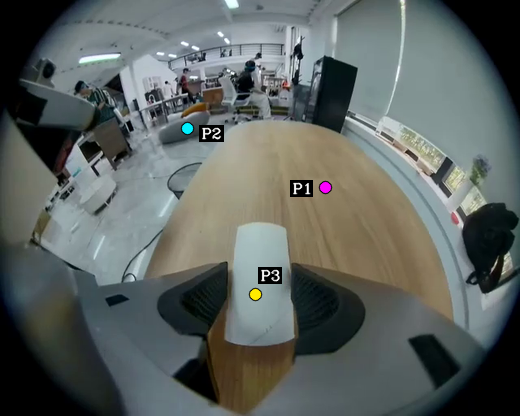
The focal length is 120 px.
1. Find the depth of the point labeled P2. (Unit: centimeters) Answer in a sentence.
The camera is separated from the point labeled P2 by 145.6 cm.
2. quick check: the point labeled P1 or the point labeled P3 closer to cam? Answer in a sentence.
In this photo, of the point labeled P1 and the point labeled P3, the one closer to the camera is the point labeled P3.
